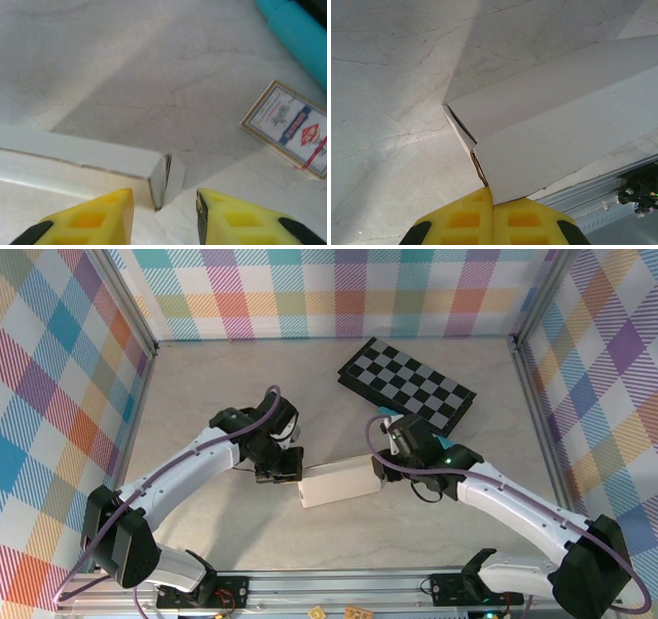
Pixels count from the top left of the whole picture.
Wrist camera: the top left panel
<question>Tell me the sideways distance I'd have to cover to line up with the small patterned packet at (291, 130). [cm] Tell me briefly.</question>
<answer>Looks like 12.4 cm to the right.</answer>
<question>Is the small patterned packet at (291, 130) beyond where the jaws end up after a 19 cm advance along their pointing direction? True or false?</question>
<answer>False</answer>
